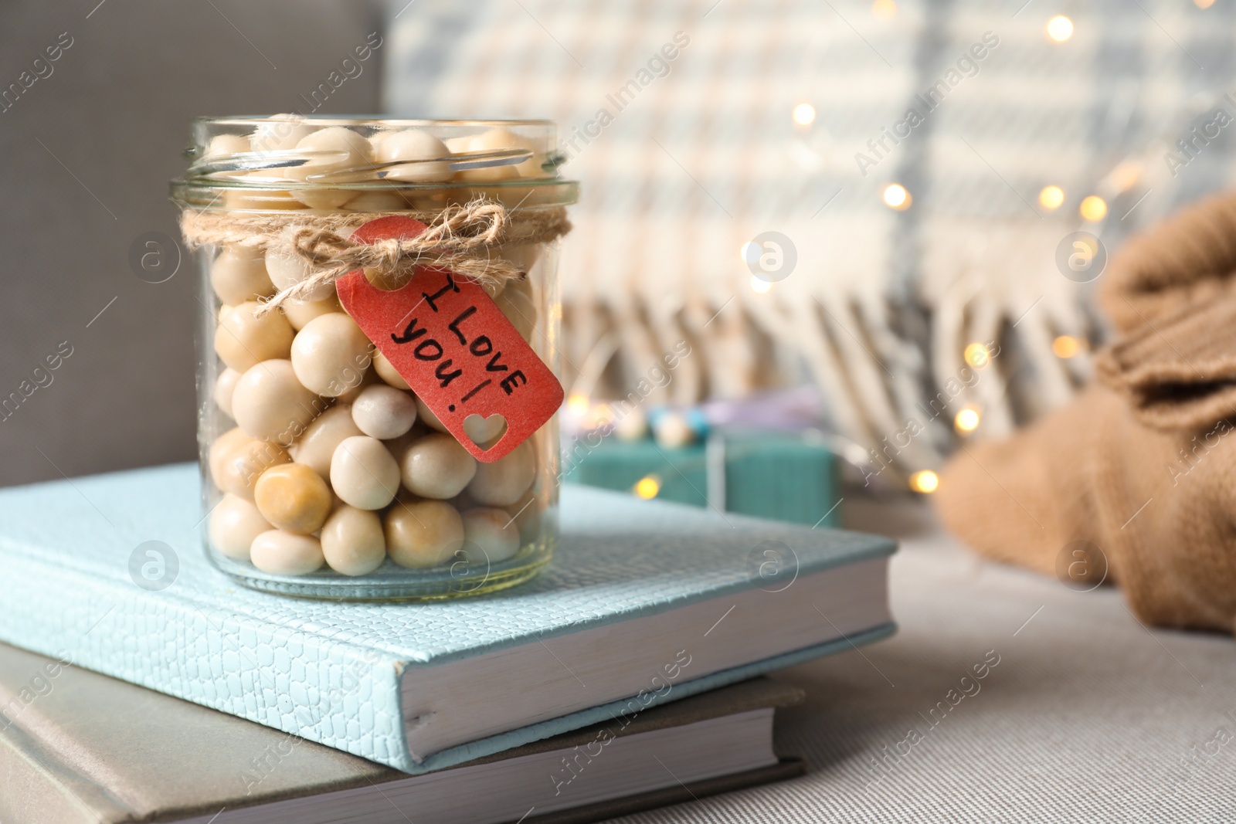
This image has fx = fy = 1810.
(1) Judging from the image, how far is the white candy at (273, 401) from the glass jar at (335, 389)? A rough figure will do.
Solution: 15 mm.
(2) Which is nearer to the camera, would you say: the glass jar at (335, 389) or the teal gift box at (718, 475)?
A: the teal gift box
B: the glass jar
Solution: B
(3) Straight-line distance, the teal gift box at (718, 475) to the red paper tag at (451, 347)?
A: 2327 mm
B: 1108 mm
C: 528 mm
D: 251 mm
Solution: D
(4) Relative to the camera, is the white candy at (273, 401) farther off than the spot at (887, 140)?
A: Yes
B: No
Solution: B
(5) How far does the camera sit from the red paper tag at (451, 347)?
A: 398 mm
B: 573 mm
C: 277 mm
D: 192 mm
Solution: A
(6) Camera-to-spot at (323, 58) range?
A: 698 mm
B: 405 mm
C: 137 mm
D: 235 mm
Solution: A
